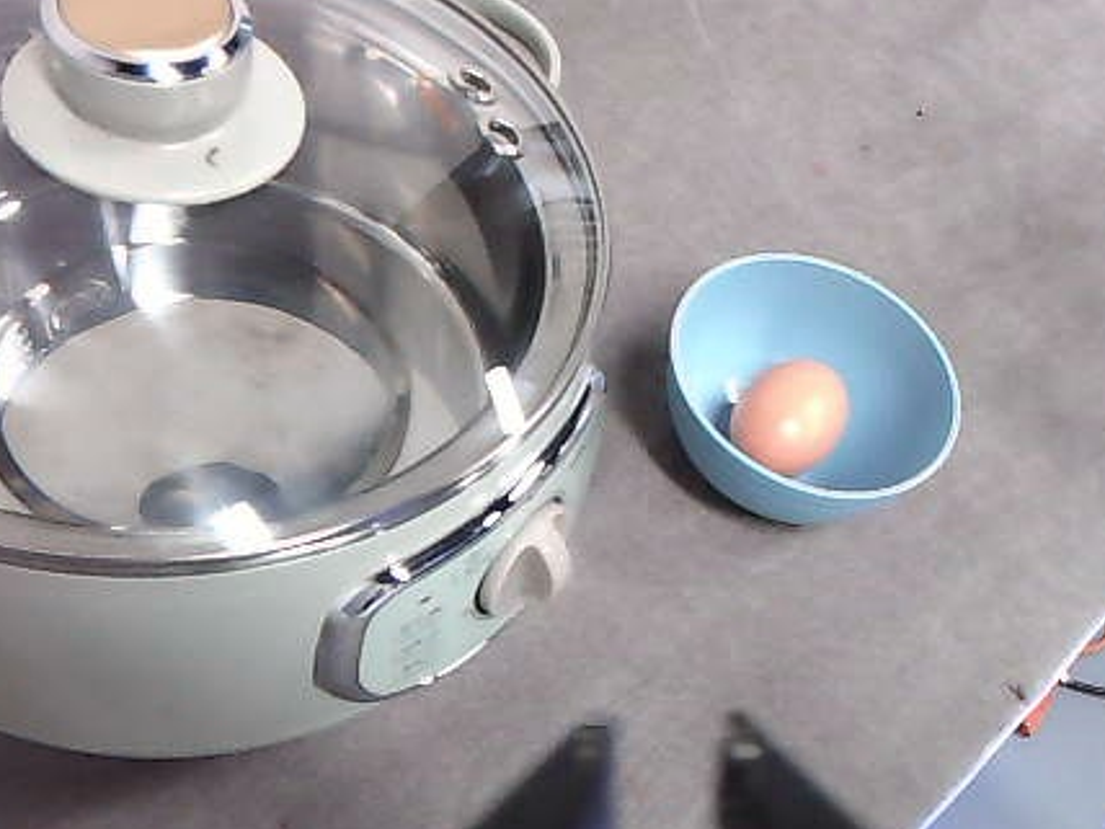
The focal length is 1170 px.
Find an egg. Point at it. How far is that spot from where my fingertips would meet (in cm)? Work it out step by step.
Where the fingertips would meet: at (666, 752), depth ≈ 13.3 cm
Egg: at (788, 422), depth ≈ 45.6 cm
Forward = object depth - fingertip depth = 45.6 - 13.3 = 32.3 cm
Right of the fingertips ≈ 4.8 cm
Down from the fingertips ≈ -6.3 cm
Total distance = √(forward² + right² + down²) = √(32.3² + 4.8² + (-6.3)²) = 33.3 cm
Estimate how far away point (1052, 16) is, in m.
0.720
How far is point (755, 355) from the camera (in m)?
0.495
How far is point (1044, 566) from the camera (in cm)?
50.0
